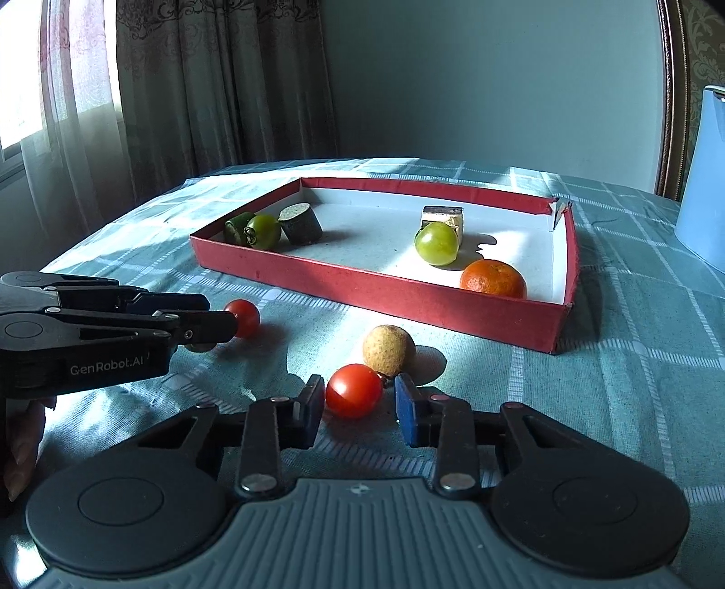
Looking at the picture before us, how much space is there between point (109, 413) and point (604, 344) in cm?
30.8

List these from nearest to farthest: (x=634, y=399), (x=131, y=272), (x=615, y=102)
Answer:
(x=634, y=399) < (x=131, y=272) < (x=615, y=102)

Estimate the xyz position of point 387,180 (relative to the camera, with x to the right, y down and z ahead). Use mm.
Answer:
(33, -138, 368)

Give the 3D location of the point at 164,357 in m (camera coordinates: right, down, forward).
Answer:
(-0.083, 0.024, 0.127)

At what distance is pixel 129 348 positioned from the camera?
0.110m

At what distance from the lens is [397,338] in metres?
0.170

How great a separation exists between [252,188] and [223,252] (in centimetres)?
30.8

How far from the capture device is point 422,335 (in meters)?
0.204

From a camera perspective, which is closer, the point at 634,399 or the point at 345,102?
the point at 634,399

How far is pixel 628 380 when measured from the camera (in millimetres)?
145

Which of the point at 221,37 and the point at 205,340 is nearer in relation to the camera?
the point at 205,340

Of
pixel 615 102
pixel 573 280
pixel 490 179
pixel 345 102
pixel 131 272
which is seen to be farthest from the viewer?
pixel 345 102

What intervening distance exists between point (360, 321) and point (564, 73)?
40.47 inches

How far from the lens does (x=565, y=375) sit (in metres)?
0.162

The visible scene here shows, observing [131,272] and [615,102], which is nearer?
[131,272]

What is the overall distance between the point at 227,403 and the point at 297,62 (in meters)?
1.319

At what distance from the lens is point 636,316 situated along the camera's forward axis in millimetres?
188

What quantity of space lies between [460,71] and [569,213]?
926mm

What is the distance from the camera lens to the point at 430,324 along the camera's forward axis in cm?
20.7

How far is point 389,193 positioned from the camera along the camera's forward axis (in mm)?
371

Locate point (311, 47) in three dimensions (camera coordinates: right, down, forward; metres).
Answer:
(-0.188, -1.026, 1.081)

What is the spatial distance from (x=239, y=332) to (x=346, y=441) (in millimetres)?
102

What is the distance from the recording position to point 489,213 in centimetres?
32.4
